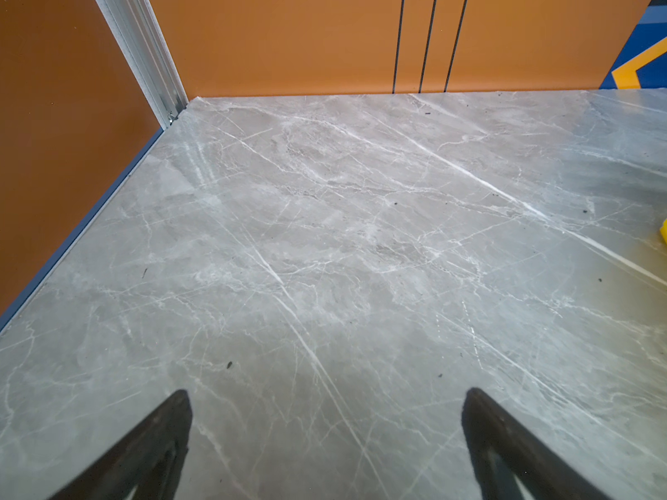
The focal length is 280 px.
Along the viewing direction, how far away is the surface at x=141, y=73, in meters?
0.39 meters.
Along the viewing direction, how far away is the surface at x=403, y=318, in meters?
0.18 meters.
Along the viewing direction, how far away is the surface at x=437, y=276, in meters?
0.20 meters.
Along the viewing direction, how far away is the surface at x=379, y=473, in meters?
0.14 meters.
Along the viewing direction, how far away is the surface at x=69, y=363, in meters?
0.18 meters.
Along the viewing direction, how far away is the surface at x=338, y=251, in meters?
0.22 meters.
